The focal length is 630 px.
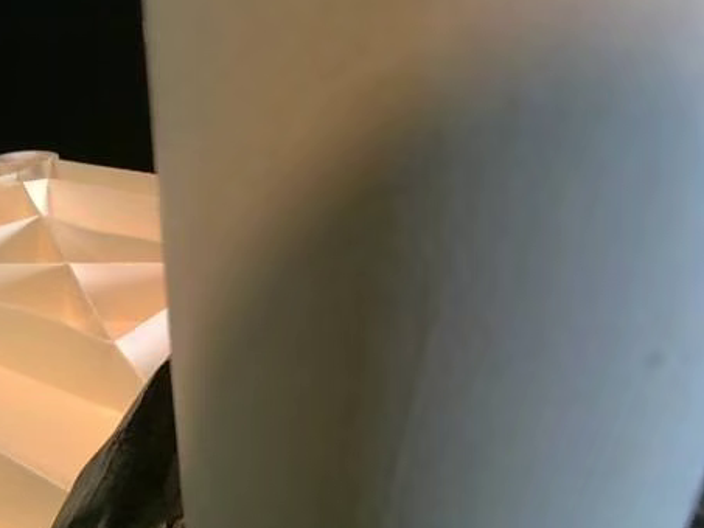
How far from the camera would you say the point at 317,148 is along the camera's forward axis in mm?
48

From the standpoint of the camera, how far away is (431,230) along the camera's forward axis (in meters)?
0.047

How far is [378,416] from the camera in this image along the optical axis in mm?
51

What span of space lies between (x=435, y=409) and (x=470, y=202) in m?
0.017

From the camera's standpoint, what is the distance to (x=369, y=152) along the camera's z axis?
47mm

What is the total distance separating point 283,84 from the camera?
0.048 metres

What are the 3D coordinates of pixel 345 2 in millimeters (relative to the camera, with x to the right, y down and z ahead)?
(0, -19, 45)

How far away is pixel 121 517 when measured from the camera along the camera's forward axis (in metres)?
0.058

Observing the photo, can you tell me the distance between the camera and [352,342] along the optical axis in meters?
0.050

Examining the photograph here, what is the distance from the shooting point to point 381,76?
0.046 metres

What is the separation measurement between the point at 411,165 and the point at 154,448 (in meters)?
0.040

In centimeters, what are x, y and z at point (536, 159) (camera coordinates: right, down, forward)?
(1.3, -0.8, 4.6)

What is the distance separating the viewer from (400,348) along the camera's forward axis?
0.163 ft

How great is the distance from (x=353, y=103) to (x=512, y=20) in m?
0.012

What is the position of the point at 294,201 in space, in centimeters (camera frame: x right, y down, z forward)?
(-0.5, -0.5, 4.9)
